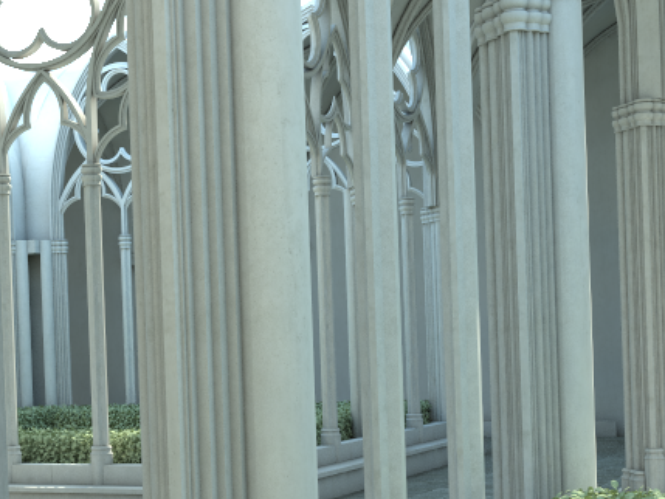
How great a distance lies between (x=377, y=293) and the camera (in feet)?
20.8

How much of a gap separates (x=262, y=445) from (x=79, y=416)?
811 inches

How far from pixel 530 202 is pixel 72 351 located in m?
23.0

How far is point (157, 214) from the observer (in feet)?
15.3

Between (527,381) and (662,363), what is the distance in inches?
185

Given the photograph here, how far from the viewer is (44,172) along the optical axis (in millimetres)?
26410

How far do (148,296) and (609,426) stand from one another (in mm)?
22077

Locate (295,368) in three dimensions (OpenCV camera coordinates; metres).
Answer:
(-0.13, 0.41, 4.69)

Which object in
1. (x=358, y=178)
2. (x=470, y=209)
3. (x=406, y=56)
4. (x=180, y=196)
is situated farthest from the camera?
(x=406, y=56)

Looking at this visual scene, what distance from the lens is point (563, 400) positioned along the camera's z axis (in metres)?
8.91

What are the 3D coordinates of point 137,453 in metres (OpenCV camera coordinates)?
(-2.28, 2.38, 15.83)

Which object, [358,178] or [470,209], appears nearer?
[358,178]

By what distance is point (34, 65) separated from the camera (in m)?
16.2

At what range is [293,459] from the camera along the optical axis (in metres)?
4.65

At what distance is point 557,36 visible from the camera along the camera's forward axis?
9.06 m

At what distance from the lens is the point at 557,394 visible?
350 inches

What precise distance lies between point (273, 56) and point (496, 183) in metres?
4.59

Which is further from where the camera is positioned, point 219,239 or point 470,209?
point 470,209

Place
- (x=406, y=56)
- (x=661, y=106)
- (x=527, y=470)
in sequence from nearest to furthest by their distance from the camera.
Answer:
1. (x=527, y=470)
2. (x=661, y=106)
3. (x=406, y=56)

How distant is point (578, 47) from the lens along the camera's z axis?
358 inches

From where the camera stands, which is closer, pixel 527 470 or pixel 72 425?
pixel 527 470

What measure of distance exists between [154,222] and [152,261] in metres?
0.13

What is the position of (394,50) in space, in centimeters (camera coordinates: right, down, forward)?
(84, -274, 1948)
